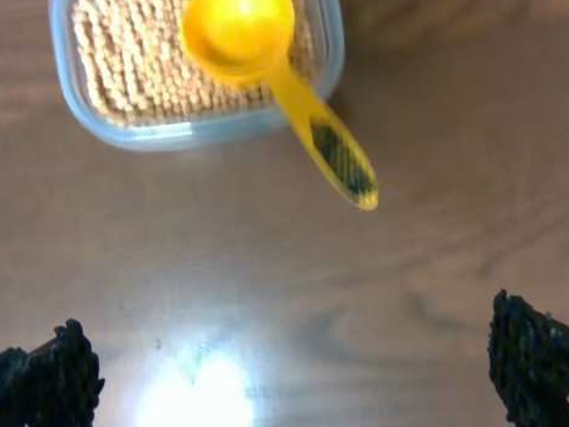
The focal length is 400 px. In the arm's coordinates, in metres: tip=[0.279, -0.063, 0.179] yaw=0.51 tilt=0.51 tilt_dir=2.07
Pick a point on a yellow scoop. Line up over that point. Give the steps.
Yellow scoop: at (238, 18)
Going straight down, the gripper lands at: (275, 274)
Offset right in the picture ≈ -0.025 m
Offset up in the picture ≈ 0.157 m
Picture right, in the arm's axes = (cos(yaw), sin(yaw)) = (cos(0.51), sin(0.51)) = (0.873, 0.488)
Picture up, in the arm's axes = (-sin(yaw), cos(yaw)) = (-0.488, 0.873)
Move = offset right × picture right + offset up × picture up = -0.025 × (0.873, 0.488) + 0.157 × (-0.488, 0.873) = (-0.098, 0.125) m
Target = tip + move = (0.279, -0.063) + (-0.098, 0.125) = (0.181, 0.062) m
Length of the move = √((-0.098)² + 0.125²) = 0.159 m
Lined up before the move (within 0.02 m)? 0.159 ≥ 0.02, so no
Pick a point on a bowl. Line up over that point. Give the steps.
Bowl: at (202, 131)
Going straight down, the gripper lands at: (275, 274)
Offset right in the picture ≈ -0.041 m
Offset up in the picture ≈ 0.084 m
Picture right, in the arm's axes = (cos(yaw), sin(yaw)) = (cos(0.51), sin(0.51)) = (0.873, 0.488)
Picture up, in the arm's axes = (-sin(yaw), cos(yaw)) = (-0.488, 0.873)
Move = offset right × picture right + offset up × picture up = -0.041 × (0.873, 0.488) + 0.084 × (-0.488, 0.873) = (-0.077, 0.053) m
Target = tip + move = (0.279, -0.063) + (-0.077, 0.053) = (0.202, -0.010) m
Length of the move = √((-0.077)² + 0.053²) = 0.093 m
Lined up before the move (within 0.02 m)? 0.093 ≥ 0.02, so no
